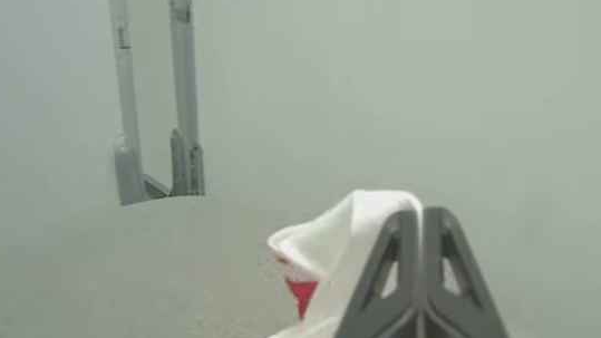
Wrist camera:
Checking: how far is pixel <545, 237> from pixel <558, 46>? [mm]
229 mm
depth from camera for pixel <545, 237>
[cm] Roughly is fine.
63 cm
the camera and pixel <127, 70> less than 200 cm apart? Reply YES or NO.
YES
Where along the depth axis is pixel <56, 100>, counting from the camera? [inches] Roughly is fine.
41 in
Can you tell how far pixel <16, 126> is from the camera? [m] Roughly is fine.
1.00 m
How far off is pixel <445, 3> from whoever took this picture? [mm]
673 mm
